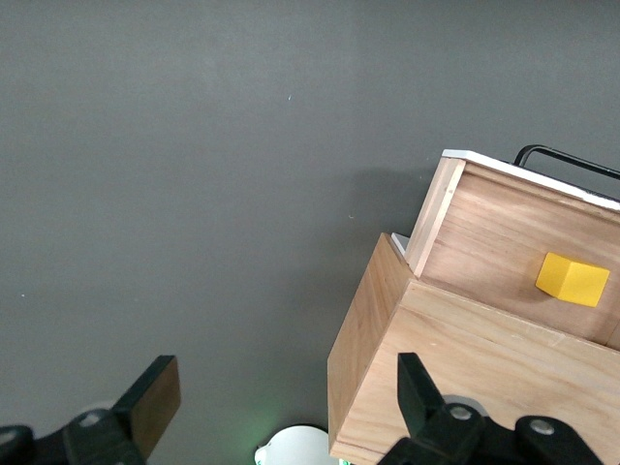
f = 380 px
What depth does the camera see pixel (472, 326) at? Pixel (472, 326) lies at roughly 41.7 cm from the camera.
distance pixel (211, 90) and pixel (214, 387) As the crow flies, pixel (211, 90) to pixel (214, 387) is 52.8 cm.
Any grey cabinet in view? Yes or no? no
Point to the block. (573, 279)
